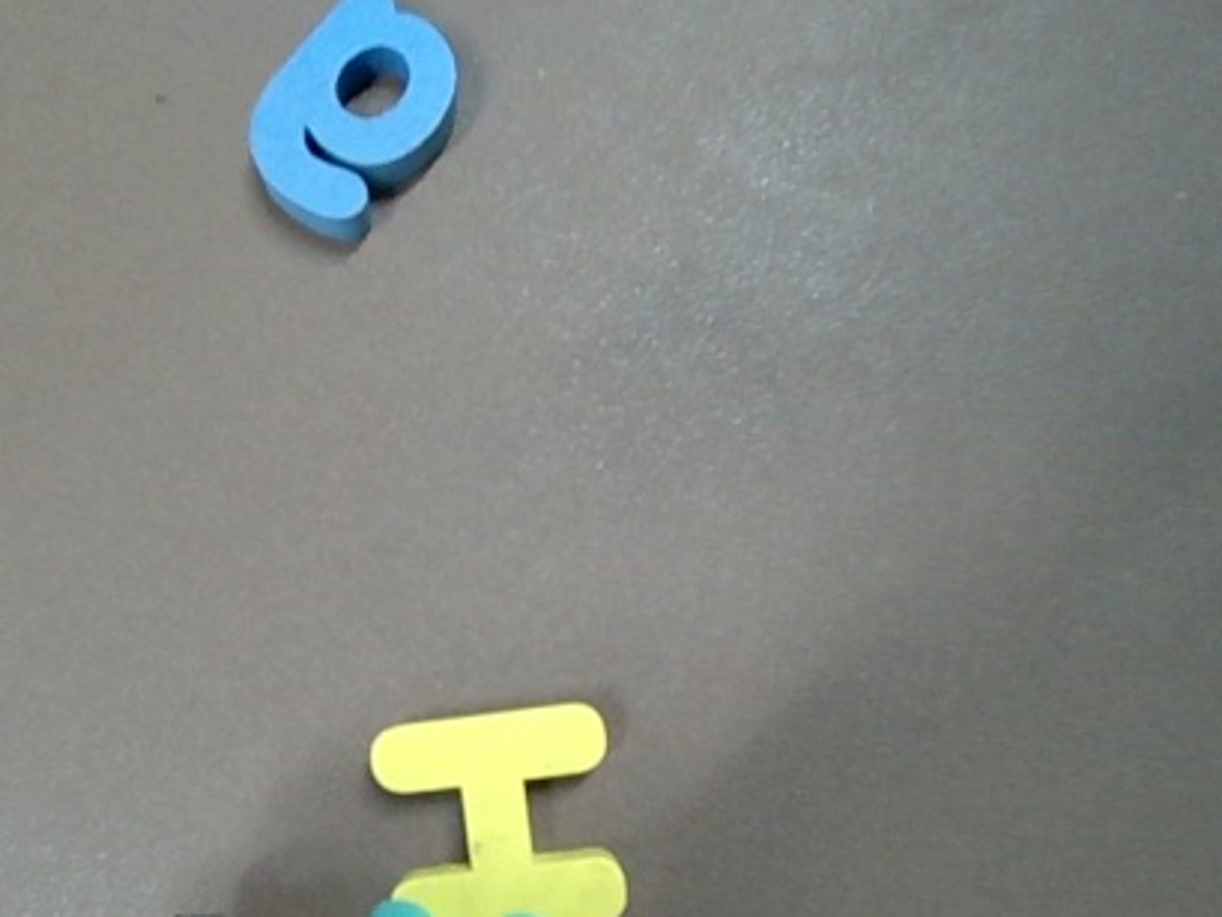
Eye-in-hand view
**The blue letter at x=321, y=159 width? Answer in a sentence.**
The real-world width of the blue letter at x=321, y=159 is close to 3.4 cm.

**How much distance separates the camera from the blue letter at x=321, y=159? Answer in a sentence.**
The camera is separated from the blue letter at x=321, y=159 by 16.9 cm.

